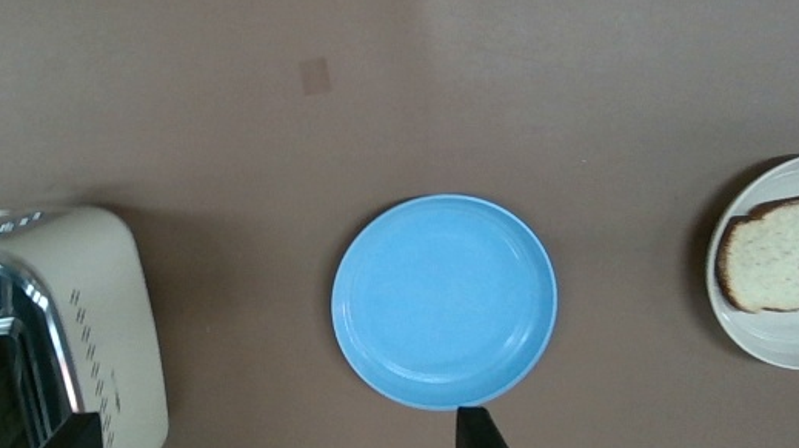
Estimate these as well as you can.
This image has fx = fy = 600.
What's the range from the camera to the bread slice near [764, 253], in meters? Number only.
0.519

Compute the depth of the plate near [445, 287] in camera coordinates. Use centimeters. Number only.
53.8

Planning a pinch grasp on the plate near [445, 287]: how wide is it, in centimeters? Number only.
19.9

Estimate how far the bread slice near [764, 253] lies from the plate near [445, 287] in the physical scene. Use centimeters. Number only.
28.0

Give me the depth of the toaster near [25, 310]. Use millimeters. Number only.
360

